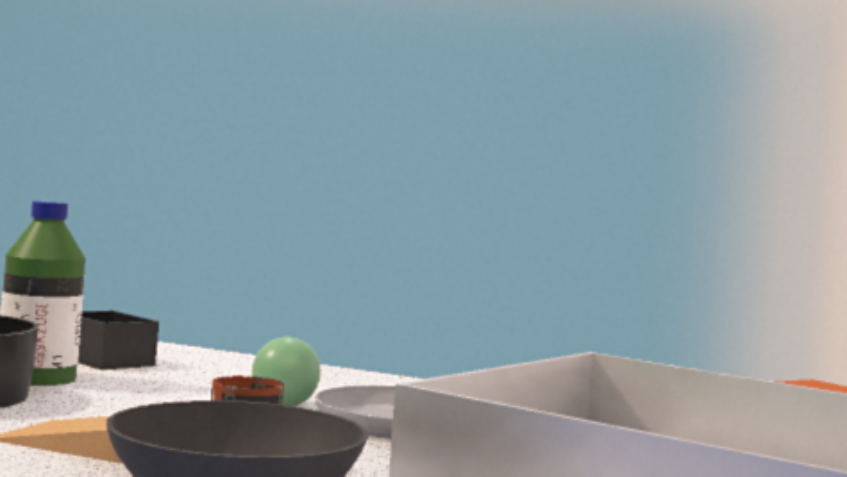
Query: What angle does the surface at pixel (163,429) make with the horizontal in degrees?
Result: 60
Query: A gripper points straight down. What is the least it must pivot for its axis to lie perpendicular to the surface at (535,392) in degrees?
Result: 90
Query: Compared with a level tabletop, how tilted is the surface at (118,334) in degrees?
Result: 90
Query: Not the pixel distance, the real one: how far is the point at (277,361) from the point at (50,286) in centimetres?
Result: 20.3
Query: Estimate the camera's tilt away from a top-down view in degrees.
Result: 87
